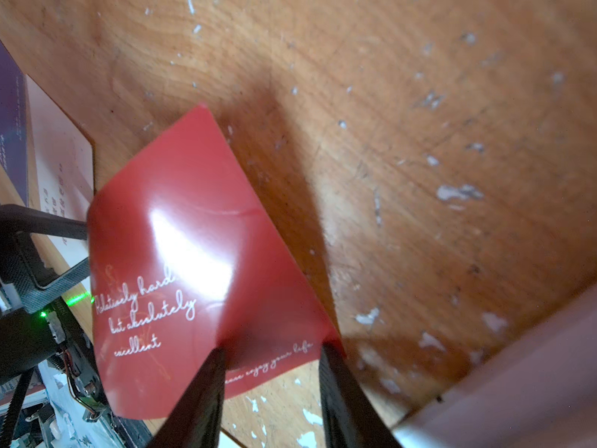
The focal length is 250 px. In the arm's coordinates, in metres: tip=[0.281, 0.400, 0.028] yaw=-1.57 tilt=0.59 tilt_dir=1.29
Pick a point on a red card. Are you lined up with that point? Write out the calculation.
Red card: pixel (200, 283)
Where the gripper would land: (276, 363)
Offset right in the picture ≈ -0.032 m
Offset up in the picture ≈ 0.023 m
Picture right, in the arm's axes = (cos(yaw), sin(yaw)) = (cos(-1.57), sin(-1.57)) = (0.001, -1.000)
Picture up, in the arm's axes = (-sin(yaw), cos(yaw)) = (1.000, 0.001)
Move = offset right × picture right + offset up × picture up = -0.032 × (0.001, -1.000) + 0.023 × (1.000, 0.001) = (0.023, 0.032) m
New position = tip + move = (0.281, 0.400) + (0.023, 0.032) = (0.304, 0.432) m
Distance to move = √(0.023² + 0.032²) = 0.039 m
Lined up (within 0.02 m)? 0.039 ≥ 0.02, so no
